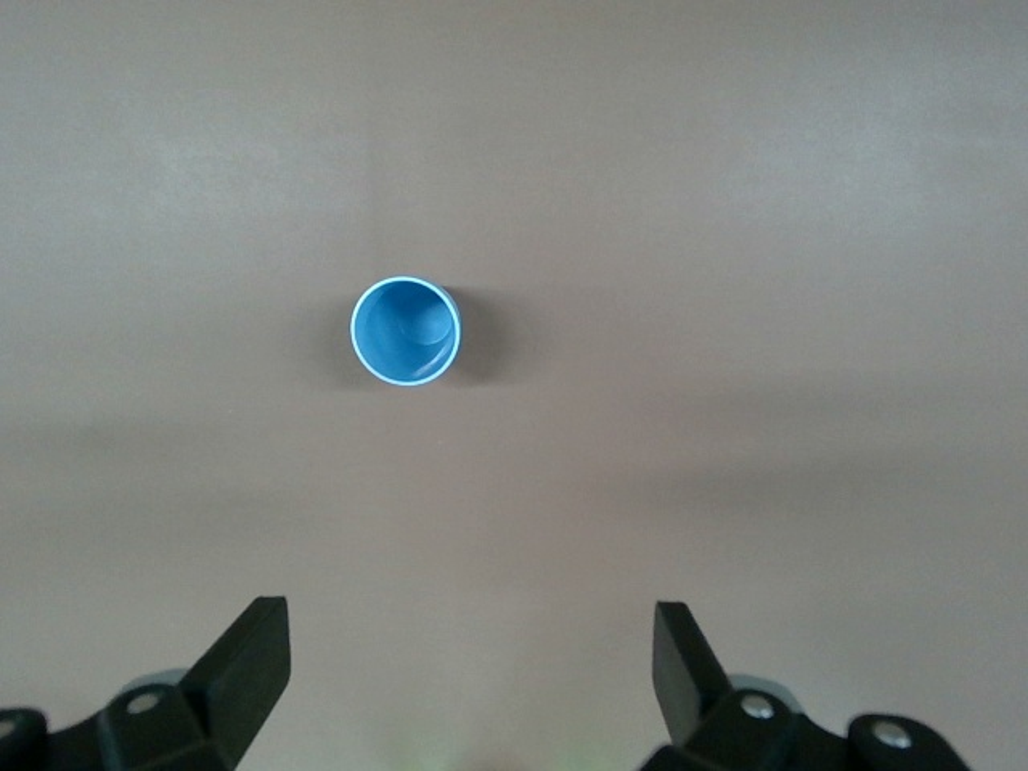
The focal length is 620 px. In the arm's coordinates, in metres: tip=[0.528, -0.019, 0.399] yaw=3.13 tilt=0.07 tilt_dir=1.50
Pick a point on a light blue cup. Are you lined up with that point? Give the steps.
Light blue cup: pixel (405, 325)
Spot straight below the gripper: (503, 373)
Offset right in the image ~ -0.085 m
Offset up in the image ~ 0.045 m
Image right, in the arm's axes = (cos(yaw), sin(yaw)) = (cos(3.13), sin(3.13)) = (-1.000, 0.012)
Image up, in the arm's axes = (-sin(yaw), cos(yaw)) = (-0.012, -1.000)
Move = offset right * image right + offset up * image up = -0.085 * (-1.000, 0.012) + 0.045 * (-0.012, -1.000) = (0.084, -0.046) m
New position = tip + move = (0.528, -0.019) + (0.084, -0.046) = (0.612, -0.065) m
Length of the move = sqrt(0.084**2 + (-0.046)**2) = 0.096 m
Lined up (within 0.02 m)? 0.096 >= 0.02, so no
